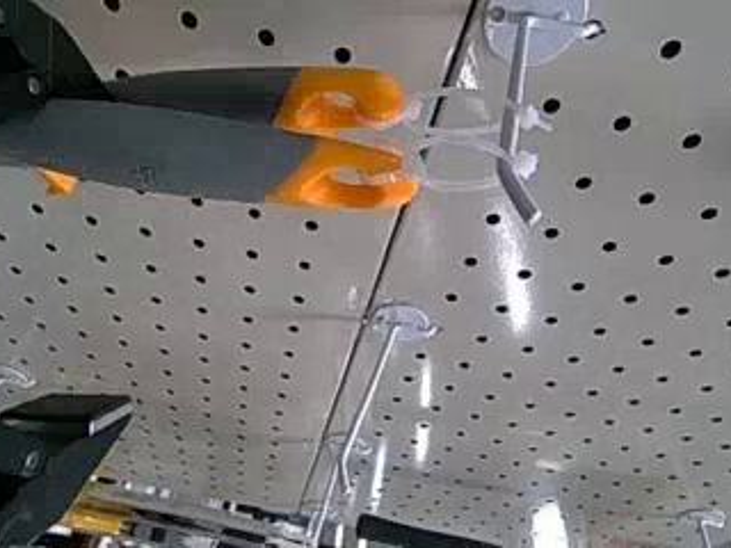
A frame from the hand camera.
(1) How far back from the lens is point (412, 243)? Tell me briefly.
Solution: The distance from the camera to point (412, 243) is 25.0 centimeters.
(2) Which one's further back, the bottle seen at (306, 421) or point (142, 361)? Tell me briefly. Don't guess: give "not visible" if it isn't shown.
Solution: not visible
